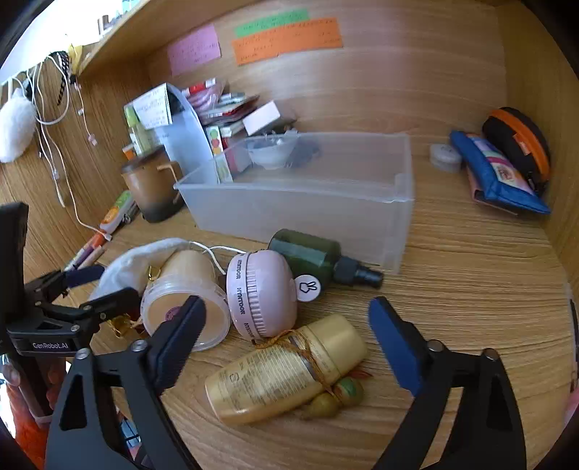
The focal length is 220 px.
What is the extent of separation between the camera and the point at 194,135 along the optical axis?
1.136 feet

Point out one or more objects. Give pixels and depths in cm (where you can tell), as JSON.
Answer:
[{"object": "blue pouch", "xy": [495, 174]}, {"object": "dark green spray bottle", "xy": [315, 257], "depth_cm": 16.8}, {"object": "clear plastic cup", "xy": [208, 295]}, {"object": "yellow lotion bottle", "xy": [286, 369], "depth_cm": 11.6}, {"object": "clear plastic bin", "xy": [308, 202]}, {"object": "orange-black case", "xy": [517, 144]}]

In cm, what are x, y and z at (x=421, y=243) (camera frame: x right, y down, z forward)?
(14.0, 0.3, 20.1)

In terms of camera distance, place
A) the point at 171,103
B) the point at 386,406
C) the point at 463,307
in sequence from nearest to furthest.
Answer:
the point at 386,406 < the point at 463,307 < the point at 171,103

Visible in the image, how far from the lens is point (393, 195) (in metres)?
0.267

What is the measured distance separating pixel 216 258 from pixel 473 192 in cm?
35.5

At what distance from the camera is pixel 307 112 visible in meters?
0.379

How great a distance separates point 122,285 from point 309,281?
0.493 ft

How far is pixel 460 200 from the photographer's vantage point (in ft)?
0.778

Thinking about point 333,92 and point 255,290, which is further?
point 333,92

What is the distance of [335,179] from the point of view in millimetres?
325

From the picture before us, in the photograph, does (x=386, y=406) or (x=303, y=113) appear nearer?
(x=386, y=406)

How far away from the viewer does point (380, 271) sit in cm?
19.0

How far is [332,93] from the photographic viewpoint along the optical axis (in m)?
0.338

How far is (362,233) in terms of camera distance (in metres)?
0.184

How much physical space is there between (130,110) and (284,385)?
503 millimetres

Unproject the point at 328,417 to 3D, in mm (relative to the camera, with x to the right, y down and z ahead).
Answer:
(27, 113, 107)

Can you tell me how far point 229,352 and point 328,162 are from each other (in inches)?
11.02
